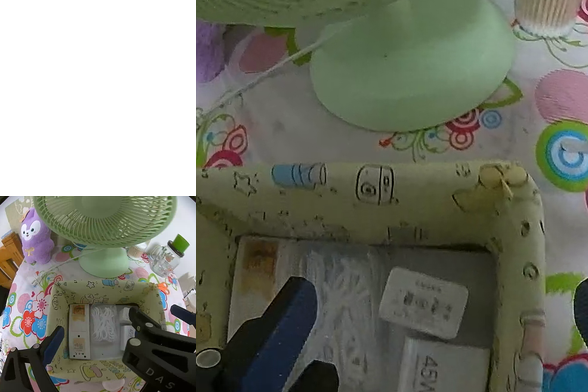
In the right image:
In the real world, the longest dimension of the smaller adapter near x=423, y=303 is about 4.0 centimeters.
The distance from the smaller adapter near x=423, y=303 to the fabric box near x=519, y=228 is 6.3 centimeters.
For the smaller adapter near x=423, y=303 versus the fabric box near x=519, y=228, closer to the camera is the fabric box.
